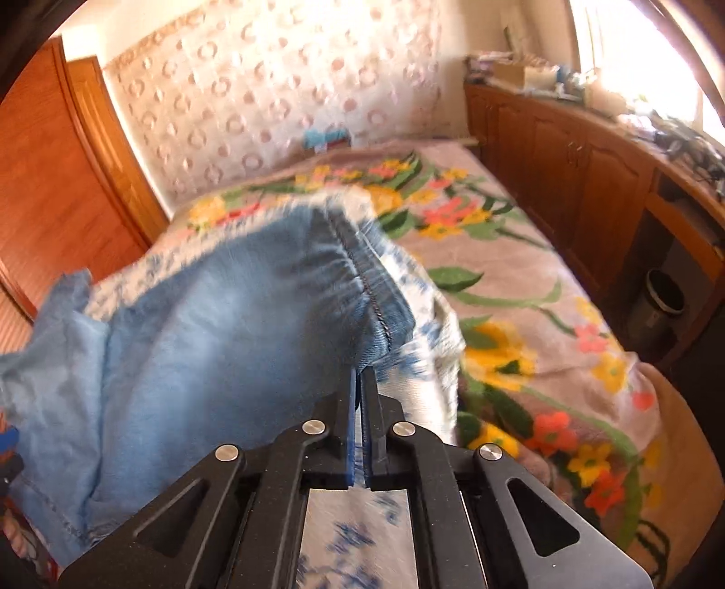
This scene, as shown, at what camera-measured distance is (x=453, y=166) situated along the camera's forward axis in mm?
920

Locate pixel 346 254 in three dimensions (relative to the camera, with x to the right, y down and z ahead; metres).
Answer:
(-0.005, -0.034, 0.201)

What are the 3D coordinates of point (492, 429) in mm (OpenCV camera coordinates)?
(200, 186, 338)

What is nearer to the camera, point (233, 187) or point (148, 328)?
point (148, 328)

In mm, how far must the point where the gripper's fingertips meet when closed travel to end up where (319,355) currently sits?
44

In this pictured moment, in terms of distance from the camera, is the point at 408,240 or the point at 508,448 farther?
the point at 408,240

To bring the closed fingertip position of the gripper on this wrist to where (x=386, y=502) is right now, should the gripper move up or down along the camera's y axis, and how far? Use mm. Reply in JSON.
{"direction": "down", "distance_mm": 60}

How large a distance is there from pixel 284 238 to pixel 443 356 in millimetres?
292

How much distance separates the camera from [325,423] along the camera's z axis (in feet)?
0.260

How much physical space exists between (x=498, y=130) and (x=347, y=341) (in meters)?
1.751

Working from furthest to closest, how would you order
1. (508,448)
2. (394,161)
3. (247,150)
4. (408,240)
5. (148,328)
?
(247,150) > (394,161) > (408,240) > (508,448) > (148,328)

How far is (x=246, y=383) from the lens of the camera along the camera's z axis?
0.543ft

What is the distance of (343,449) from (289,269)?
166mm

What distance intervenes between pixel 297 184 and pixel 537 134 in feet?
3.805

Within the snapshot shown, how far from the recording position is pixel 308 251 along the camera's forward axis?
0.215m

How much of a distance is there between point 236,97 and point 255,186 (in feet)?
3.069

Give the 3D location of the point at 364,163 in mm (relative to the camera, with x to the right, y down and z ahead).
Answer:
(45, -576, 1076)

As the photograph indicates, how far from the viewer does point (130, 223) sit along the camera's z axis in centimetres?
101.9

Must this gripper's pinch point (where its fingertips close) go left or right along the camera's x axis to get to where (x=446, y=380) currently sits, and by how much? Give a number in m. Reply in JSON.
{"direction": "right", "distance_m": 0.136}

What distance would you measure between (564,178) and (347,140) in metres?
1.285

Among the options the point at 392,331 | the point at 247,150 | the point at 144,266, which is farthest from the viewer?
the point at 247,150

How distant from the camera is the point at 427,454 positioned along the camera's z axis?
0.063 metres

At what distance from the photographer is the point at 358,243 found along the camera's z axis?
204 mm

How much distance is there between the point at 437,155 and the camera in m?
1.010

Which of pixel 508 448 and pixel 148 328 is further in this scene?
pixel 508 448

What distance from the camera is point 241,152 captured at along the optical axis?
1.691 metres

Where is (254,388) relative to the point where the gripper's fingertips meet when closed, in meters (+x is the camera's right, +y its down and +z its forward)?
(-0.064, 0.019, 0.033)
